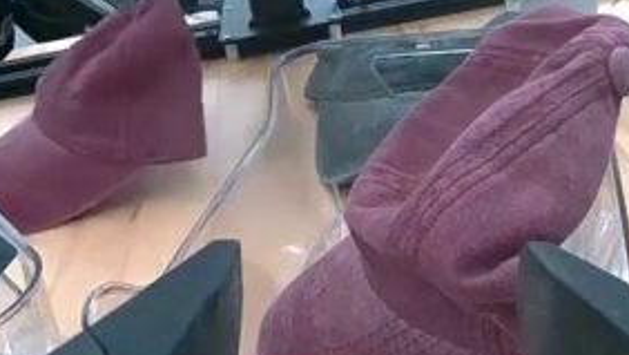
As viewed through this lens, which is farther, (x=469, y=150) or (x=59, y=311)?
(x=59, y=311)

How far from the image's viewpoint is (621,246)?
1.241ft

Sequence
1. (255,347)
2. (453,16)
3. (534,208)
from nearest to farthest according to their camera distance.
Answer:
(534,208) < (255,347) < (453,16)

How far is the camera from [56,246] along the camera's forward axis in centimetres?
48.2

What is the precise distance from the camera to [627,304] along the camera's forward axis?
0.275ft

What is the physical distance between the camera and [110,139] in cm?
52.4

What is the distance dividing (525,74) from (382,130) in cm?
17.1

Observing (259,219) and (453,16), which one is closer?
(259,219)

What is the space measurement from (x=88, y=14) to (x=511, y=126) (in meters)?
0.643

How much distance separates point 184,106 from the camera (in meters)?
0.530

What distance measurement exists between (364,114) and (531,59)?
19.5 centimetres

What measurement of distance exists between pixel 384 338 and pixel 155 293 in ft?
0.669

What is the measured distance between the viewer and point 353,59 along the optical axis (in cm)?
54.6

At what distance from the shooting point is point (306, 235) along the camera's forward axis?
44.4 cm

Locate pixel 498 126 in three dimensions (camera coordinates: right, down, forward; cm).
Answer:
(5.8, -1.6, 22.9)

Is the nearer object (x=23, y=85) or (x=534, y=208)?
(x=534, y=208)

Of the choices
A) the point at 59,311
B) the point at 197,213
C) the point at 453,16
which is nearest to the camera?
the point at 59,311

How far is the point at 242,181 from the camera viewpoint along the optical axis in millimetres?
517

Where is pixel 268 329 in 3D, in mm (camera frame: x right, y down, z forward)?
(-21, 69, 330)

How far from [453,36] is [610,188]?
170mm

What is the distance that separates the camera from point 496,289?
205 mm

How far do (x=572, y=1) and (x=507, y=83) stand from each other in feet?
1.023

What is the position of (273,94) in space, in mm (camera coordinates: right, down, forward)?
(-37, -75, 655)
